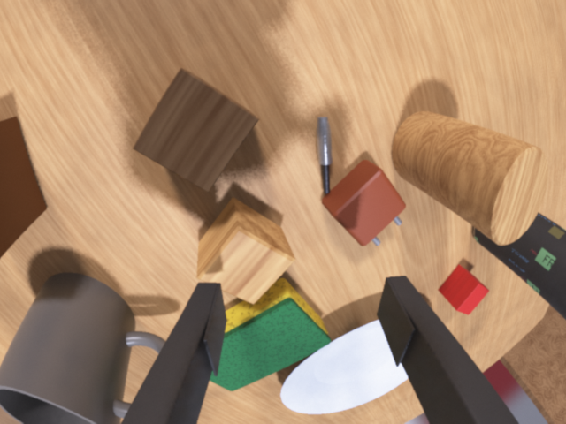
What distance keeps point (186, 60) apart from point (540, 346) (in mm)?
1360

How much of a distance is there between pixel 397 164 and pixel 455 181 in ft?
0.167

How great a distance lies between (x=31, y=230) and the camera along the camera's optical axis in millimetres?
128

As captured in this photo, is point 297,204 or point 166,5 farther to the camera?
point 297,204

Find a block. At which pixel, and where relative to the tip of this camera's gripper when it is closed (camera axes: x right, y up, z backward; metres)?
(195,130), offset (-0.041, 0.065, 0.008)

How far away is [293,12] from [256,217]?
10.8 centimetres

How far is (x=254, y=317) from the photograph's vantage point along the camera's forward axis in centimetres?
16.7

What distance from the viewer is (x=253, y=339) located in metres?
0.170

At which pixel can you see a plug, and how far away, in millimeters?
(325, 150), 143 millimeters

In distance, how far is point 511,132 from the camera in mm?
178

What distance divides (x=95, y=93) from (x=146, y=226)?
78 millimetres

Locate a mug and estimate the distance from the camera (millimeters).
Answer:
[71,355], 101 millimeters

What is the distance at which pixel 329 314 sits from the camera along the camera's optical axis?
21.4 cm

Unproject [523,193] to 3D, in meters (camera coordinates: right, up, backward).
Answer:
(0.104, 0.008, -0.091)

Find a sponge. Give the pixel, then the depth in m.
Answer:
[268,336], 0.172 m

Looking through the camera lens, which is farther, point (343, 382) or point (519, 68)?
point (343, 382)

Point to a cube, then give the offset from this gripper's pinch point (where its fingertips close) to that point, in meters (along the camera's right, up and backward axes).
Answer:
(243,253), offset (-0.026, 0.016, -0.021)

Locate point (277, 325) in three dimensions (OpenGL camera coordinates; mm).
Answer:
(-3, -71, -168)

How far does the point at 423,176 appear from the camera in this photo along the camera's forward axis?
0.135 metres

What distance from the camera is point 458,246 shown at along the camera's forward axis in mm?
218

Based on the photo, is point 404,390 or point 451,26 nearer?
point 451,26

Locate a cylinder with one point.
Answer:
(473,172)

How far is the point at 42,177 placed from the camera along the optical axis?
11.8 centimetres
